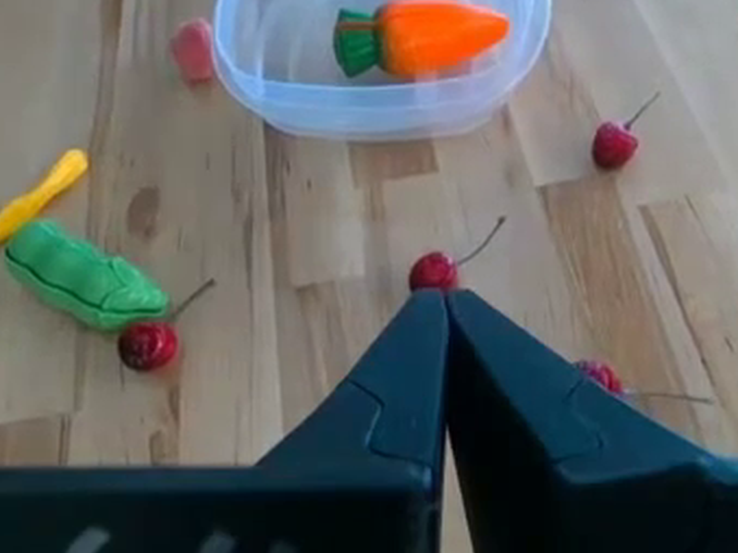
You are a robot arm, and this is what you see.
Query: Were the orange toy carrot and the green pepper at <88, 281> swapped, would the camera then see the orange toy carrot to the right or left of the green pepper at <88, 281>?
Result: left
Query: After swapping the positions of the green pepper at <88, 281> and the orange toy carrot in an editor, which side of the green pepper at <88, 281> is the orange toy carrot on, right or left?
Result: left
